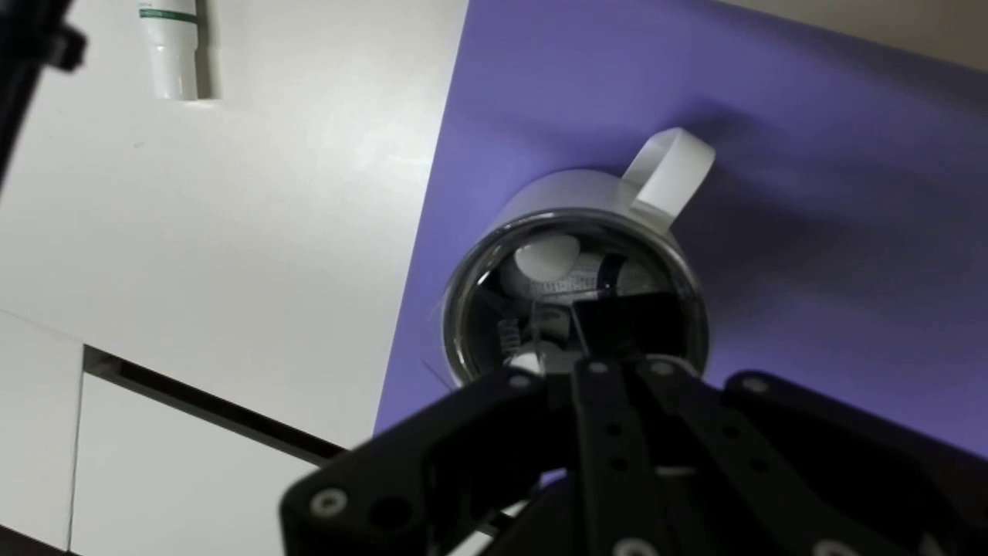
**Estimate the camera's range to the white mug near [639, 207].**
178mm

